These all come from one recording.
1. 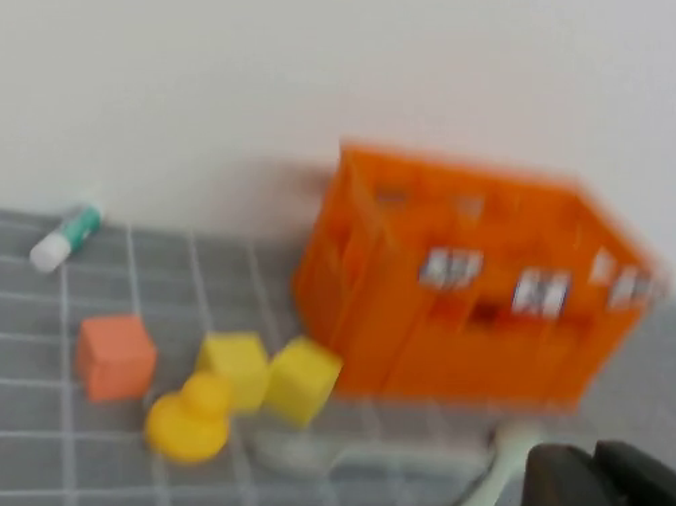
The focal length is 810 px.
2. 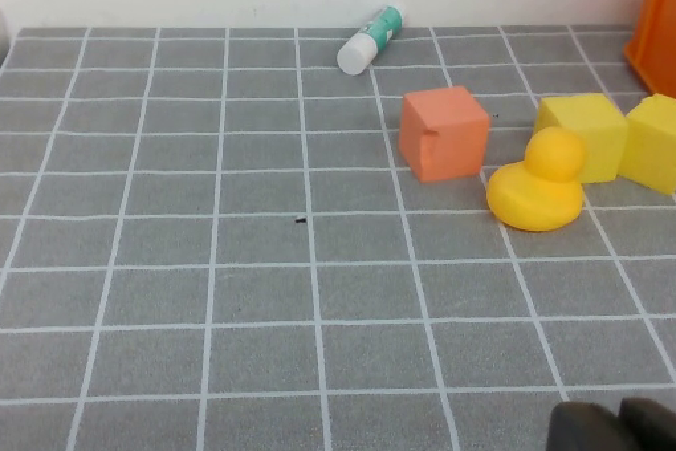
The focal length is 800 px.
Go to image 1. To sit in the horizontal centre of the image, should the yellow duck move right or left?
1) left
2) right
2
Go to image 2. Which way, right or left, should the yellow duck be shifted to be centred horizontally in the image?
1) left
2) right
1
